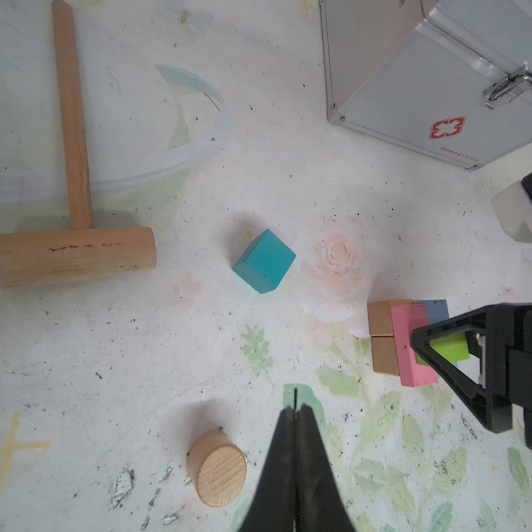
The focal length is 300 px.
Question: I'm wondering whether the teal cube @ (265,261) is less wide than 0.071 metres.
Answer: Yep

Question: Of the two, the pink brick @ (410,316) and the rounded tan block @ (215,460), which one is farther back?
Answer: Looks like the pink brick.

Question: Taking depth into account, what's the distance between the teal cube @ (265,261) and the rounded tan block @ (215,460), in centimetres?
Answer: The distance is about 11.6 centimetres.

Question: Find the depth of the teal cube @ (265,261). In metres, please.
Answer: Estimated at 0.211 metres.

